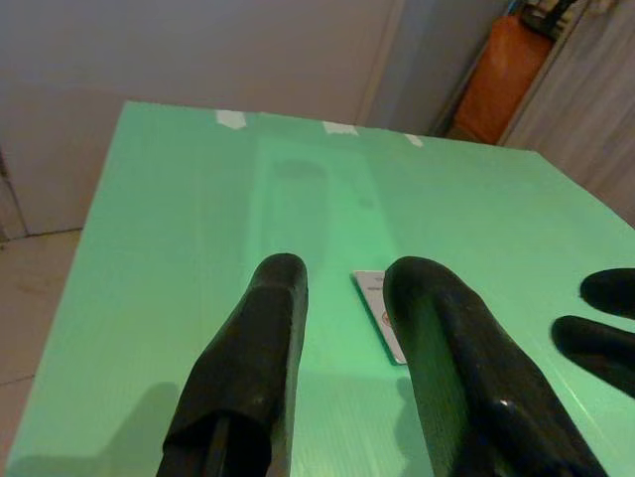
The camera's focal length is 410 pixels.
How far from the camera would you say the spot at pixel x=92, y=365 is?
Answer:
208 mm
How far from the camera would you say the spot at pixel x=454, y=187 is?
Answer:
472 mm
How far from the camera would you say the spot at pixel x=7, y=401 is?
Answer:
663 mm
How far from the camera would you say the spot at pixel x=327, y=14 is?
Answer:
867 mm
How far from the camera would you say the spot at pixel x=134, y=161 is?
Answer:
355 mm
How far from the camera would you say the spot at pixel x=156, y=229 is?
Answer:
296 mm
